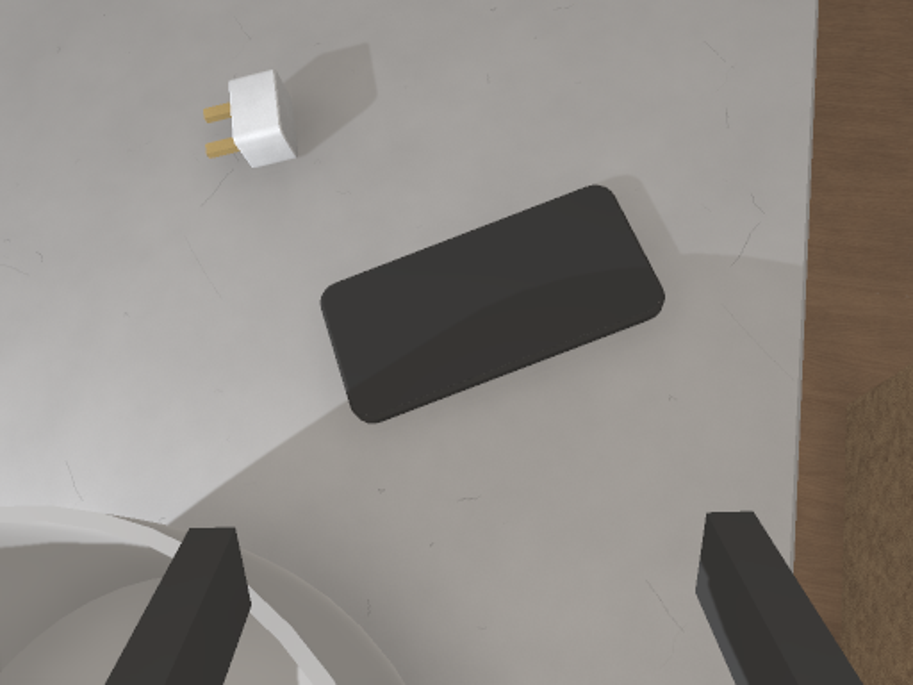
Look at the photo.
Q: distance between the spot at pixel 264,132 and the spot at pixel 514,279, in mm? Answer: 140 mm
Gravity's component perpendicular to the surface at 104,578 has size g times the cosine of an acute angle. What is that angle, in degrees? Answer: 75 deg
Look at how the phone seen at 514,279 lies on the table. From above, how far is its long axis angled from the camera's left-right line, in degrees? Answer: 19 deg
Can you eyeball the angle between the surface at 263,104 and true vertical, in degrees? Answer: 90 deg
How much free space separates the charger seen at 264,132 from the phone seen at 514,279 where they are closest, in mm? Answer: 77 mm
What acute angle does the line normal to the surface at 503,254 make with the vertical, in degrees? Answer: 0 deg
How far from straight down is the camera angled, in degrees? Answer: 21 deg
